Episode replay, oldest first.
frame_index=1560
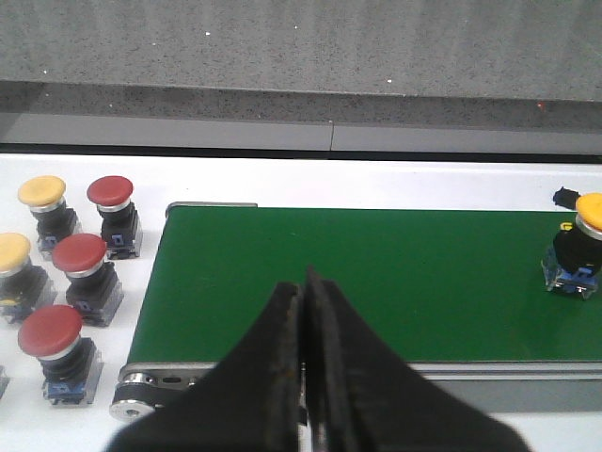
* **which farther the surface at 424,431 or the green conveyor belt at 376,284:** the green conveyor belt at 376,284
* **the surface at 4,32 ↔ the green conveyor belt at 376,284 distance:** 22.6 inches
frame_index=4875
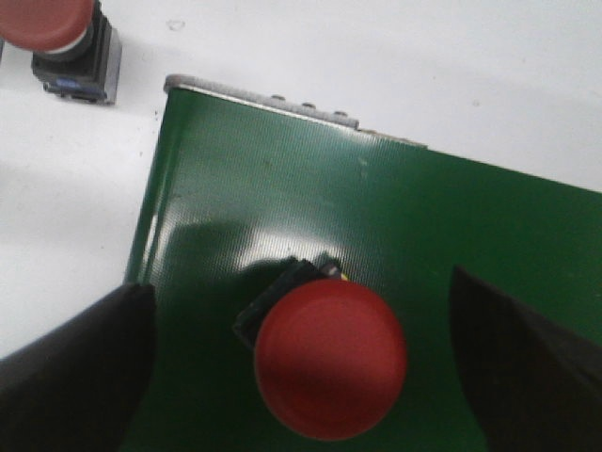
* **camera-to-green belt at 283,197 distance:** 7.4 inches
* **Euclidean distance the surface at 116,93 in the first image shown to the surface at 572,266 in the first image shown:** 18.6 inches
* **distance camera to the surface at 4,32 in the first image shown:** 23.3 inches
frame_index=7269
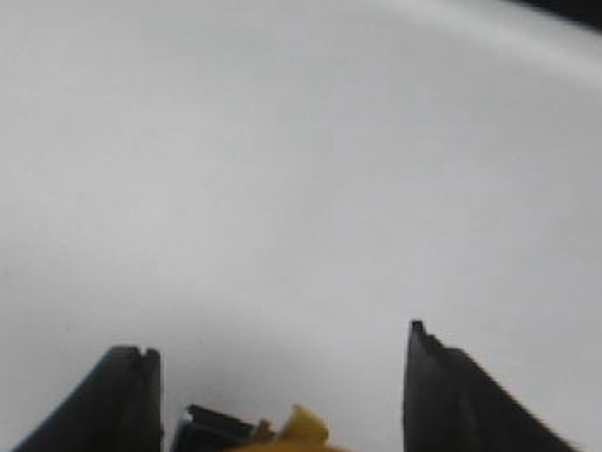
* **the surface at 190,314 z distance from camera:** 8.6 inches
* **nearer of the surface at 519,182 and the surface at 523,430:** the surface at 523,430
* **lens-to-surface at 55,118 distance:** 8.8 inches
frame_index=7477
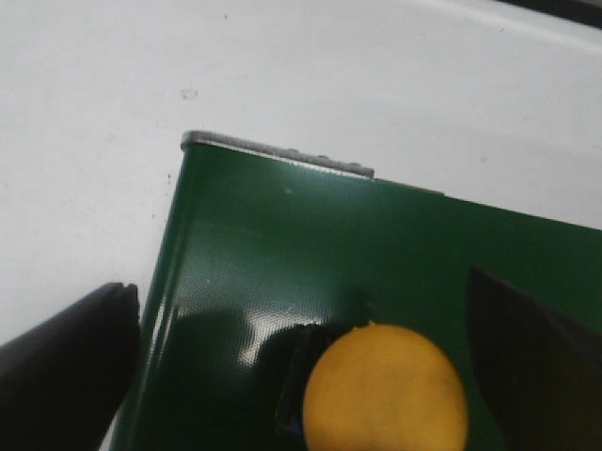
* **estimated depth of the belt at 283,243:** 7.1 inches
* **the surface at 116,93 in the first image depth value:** 20.3 inches
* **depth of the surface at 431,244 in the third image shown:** 9.1 inches
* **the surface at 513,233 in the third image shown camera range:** 9.2 inches
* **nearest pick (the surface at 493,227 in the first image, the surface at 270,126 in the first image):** the surface at 493,227 in the first image
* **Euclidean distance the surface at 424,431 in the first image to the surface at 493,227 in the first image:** 14.9 inches
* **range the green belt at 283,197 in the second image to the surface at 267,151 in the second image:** 0.8 inches
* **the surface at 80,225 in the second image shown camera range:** 9.5 inches
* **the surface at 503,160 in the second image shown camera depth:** 11.2 inches
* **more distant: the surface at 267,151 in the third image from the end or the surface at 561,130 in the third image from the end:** the surface at 561,130 in the third image from the end
